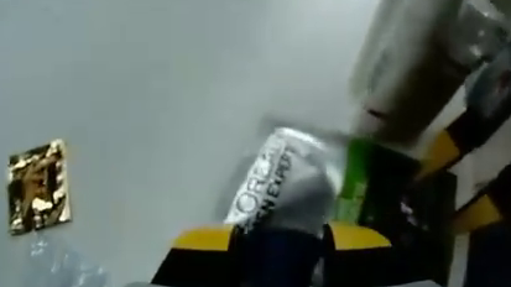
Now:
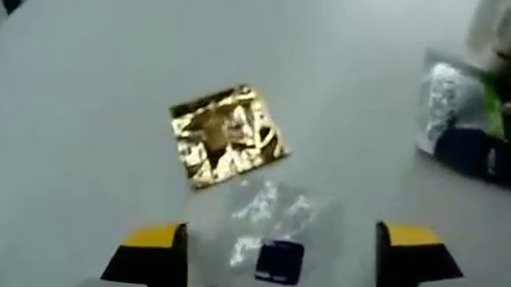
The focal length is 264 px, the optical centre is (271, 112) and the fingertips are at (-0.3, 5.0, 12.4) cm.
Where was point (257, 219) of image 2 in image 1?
[42, 273]
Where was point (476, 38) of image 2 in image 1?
[356, 86]
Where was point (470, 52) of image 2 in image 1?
[350, 103]
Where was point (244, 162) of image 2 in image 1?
[39, 220]
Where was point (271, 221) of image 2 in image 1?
[50, 277]
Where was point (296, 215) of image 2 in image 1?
[68, 275]
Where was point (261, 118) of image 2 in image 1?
[60, 178]
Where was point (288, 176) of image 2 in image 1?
[69, 239]
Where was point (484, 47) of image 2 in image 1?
[357, 101]
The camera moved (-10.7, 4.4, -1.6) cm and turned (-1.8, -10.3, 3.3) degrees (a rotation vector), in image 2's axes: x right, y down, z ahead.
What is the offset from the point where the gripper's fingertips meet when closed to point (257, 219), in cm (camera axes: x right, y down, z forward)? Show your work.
Same point in image 1: (42, 273)
Lens distortion: too large to triangulate
Estimated depth ≈ 13.0 cm
Right of the camera ≈ -0.7 cm
Down from the camera ≈ 5.6 cm
Offset = (right, down, depth) - fingertips = (-0.7, 5.6, 13.0) - (-0.3, 5.0, 12.4) = (-0.4, 0.6, 0.6) cm
Would closing now pinch that exact spot? maybe
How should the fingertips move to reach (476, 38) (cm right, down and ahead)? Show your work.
Same point in image 1: (356, 86)
Lens distortion: too large to triangulate
Estimated depth ≈ 20.3 cm
Right of the camera ≈ 21.2 cm
Down from the camera ≈ -7.6 cm
Offset = (right, down, depth) - fingertips = (21.2, -7.6, 20.3) - (-0.3, 5.0, 12.4) = (21.5, -12.6, 7.9) cm
Would closing now pinch that exact spot? no
